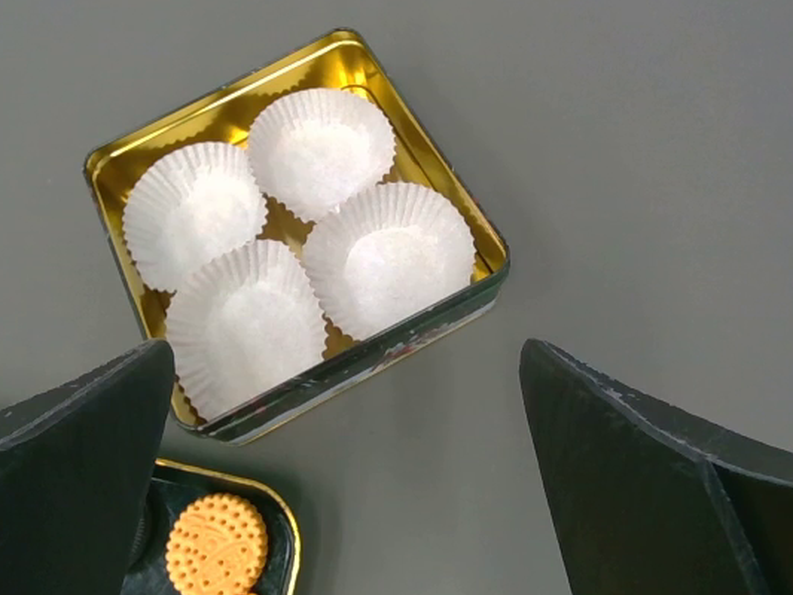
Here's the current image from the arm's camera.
Measured along the approach axis, the fingertips are short of the gold tin seen at <338, 60> by 24 centimetres.
Measured at the fingertips, my distance to the orange round cookie is 18 centimetres.
